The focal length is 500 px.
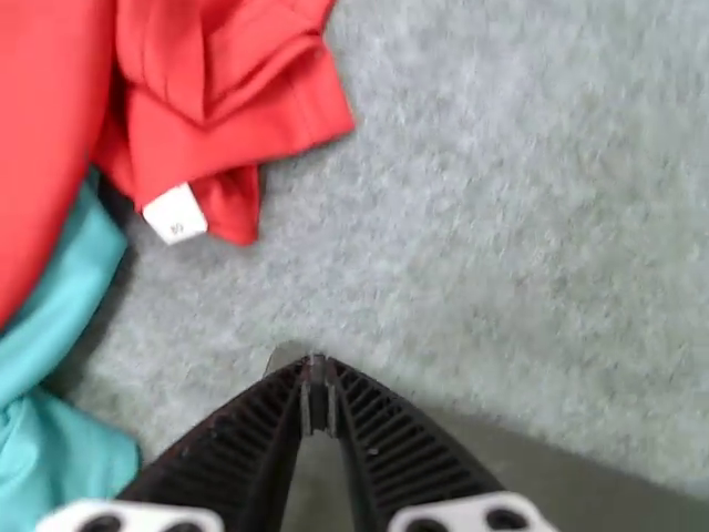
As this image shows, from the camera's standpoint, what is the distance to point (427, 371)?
19.8 cm

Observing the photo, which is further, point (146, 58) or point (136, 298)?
point (136, 298)

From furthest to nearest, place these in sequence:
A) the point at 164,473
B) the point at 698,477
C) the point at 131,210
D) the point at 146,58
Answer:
the point at 698,477 → the point at 131,210 → the point at 146,58 → the point at 164,473

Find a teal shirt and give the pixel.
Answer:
[44, 334]

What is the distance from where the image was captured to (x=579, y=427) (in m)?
0.206

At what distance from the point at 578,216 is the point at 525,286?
0.034 meters

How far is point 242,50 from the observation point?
157 mm

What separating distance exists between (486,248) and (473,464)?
12.2cm

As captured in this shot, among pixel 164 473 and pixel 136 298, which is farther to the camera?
pixel 136 298

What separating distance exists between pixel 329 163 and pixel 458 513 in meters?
0.137

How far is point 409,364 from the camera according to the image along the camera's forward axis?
0.197 meters

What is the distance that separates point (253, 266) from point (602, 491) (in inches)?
6.53

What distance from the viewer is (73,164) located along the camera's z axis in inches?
6.11

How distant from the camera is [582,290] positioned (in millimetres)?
200

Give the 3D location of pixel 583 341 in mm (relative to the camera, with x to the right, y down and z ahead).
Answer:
(96, 32, 202)

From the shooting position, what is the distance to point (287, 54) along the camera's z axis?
158 mm

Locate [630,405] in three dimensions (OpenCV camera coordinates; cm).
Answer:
(11.7, 5.8, 20.7)

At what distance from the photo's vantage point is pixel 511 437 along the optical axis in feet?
0.663

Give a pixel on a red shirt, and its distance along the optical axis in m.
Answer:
[212, 90], 0.156 m
